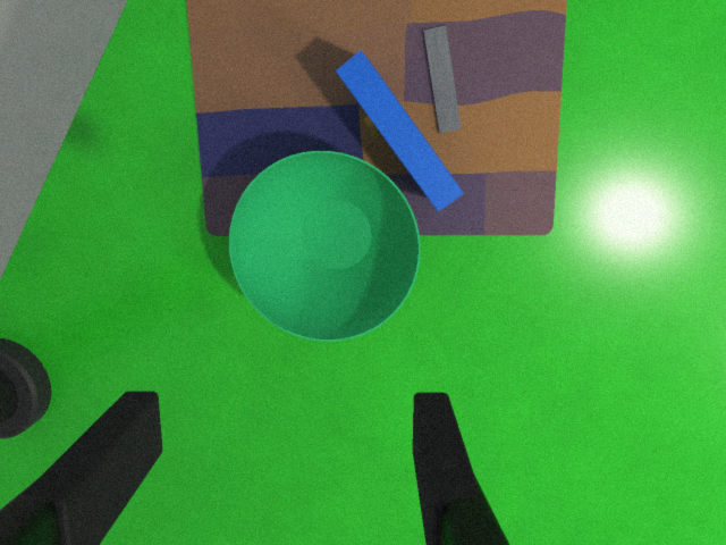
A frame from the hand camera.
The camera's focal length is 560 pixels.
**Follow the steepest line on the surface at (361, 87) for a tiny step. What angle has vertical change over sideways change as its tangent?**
~0 degrees.

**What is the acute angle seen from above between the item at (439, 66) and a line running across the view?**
~79 degrees.

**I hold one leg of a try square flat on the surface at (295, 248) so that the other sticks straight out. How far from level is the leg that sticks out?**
~50 degrees.

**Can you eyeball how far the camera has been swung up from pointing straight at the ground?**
~15 degrees.

